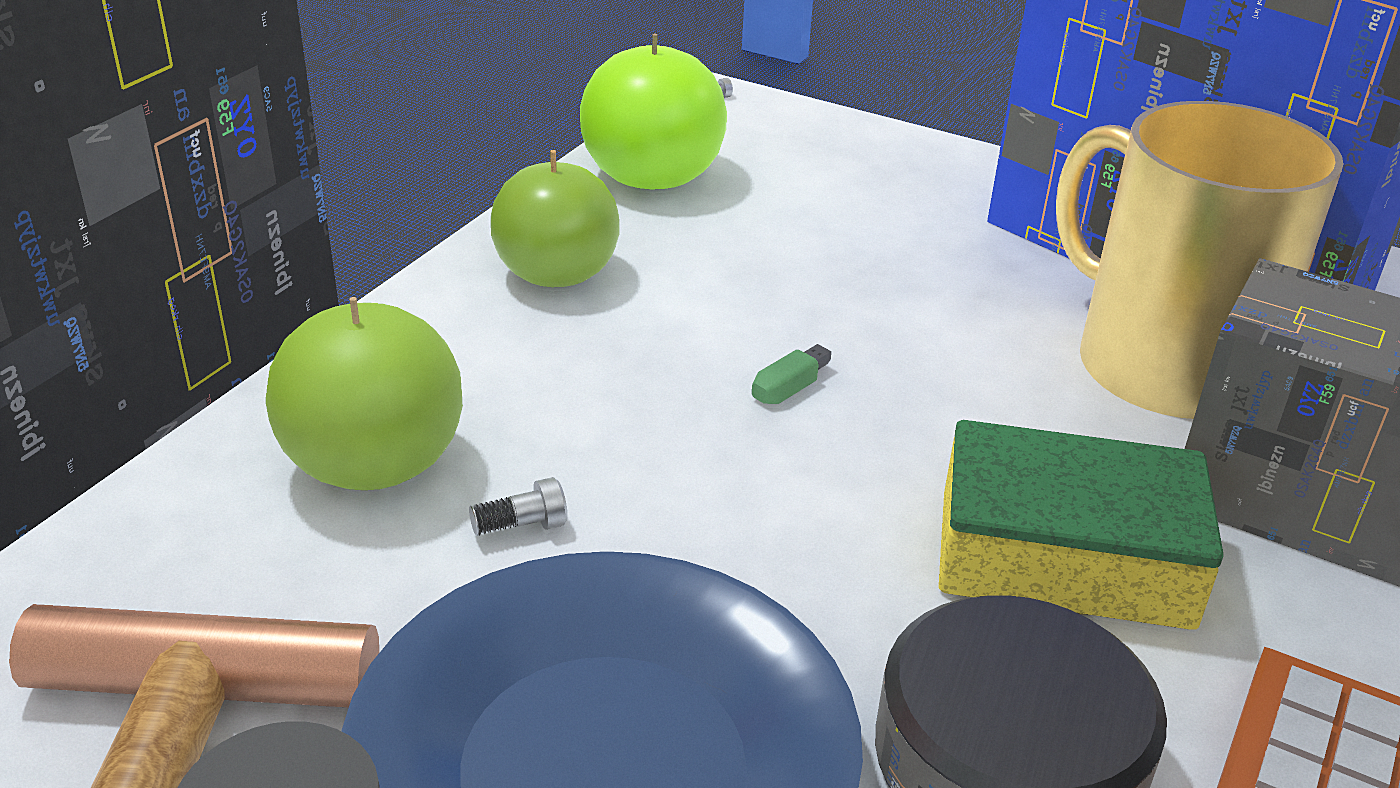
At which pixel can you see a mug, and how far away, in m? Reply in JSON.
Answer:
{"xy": [1189, 236], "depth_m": 0.554}

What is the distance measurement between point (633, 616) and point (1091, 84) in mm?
347

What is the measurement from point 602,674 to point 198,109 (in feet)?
2.188

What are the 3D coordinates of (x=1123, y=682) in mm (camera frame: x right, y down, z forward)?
(129, 88, 430)

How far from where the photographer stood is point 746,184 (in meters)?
0.755

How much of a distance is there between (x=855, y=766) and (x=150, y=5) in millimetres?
732

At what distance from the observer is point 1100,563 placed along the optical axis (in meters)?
0.485

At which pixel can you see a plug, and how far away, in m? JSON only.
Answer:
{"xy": [789, 374], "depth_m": 0.594}

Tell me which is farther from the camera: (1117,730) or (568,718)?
(568,718)

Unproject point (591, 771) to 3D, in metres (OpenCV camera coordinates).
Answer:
(-0.033, 0.116, 0.434)

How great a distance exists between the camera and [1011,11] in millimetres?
3448

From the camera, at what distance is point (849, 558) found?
521mm

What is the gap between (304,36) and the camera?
317.2 centimetres

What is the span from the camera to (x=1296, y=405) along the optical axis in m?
0.503

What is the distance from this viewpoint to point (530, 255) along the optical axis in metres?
0.634

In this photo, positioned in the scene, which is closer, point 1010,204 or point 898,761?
point 898,761

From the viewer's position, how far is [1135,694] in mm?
426

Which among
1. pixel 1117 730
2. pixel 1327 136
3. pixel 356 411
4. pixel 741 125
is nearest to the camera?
pixel 1117 730

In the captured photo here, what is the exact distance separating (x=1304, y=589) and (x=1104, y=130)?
0.214 meters
